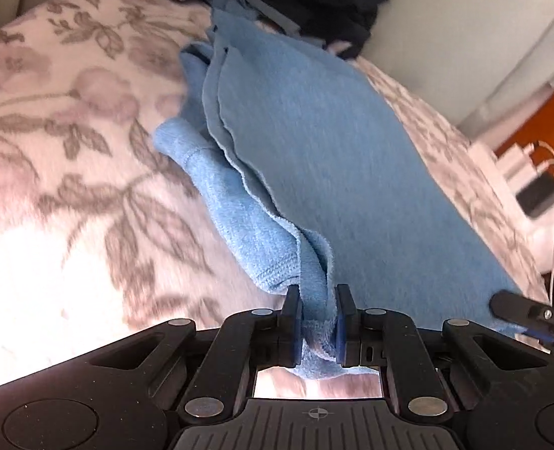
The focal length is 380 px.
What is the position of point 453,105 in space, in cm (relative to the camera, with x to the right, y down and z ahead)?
(30.6, -20.9, 58.7)

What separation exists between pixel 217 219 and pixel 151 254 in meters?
0.037

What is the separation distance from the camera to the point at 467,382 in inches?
2.74

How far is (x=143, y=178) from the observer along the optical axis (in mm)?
202

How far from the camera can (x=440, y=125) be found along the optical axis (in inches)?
22.66

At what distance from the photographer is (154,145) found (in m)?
0.216

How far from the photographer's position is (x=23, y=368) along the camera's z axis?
0.118 m

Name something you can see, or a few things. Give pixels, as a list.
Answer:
- blue cloth (322, 148)

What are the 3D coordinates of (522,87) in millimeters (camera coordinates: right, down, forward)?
(406, -230, 503)

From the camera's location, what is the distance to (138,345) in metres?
0.085

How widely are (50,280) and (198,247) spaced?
0.259ft

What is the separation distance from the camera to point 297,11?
17.31 inches

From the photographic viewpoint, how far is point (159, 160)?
216 mm

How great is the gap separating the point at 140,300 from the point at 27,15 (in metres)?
0.248

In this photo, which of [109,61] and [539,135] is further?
[539,135]

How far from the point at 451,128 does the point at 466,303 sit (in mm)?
495

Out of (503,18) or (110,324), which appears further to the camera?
(503,18)

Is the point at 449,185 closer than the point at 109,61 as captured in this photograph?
No
